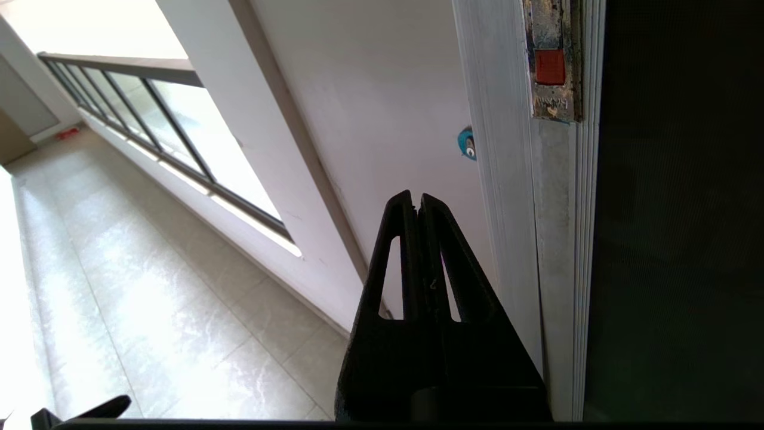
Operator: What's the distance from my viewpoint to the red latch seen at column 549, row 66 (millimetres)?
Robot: 175
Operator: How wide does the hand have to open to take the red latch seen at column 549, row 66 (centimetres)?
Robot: 1.3
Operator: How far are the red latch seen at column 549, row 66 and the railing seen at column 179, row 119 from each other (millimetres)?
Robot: 2074
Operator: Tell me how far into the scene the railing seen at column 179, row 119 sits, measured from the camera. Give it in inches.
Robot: 74.6
